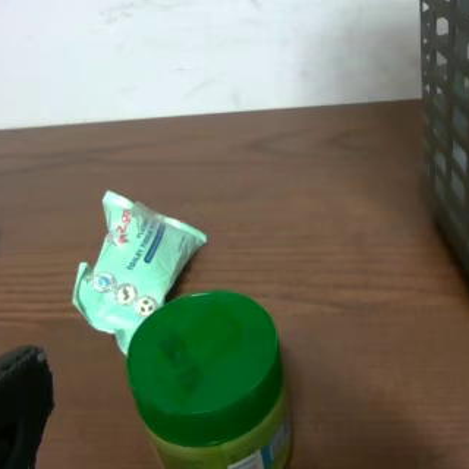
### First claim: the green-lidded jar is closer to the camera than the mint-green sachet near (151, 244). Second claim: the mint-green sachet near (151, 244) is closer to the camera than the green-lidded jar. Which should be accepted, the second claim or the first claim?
the first claim

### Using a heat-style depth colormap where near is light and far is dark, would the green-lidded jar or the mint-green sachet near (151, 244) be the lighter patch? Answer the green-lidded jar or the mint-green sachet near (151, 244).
the green-lidded jar

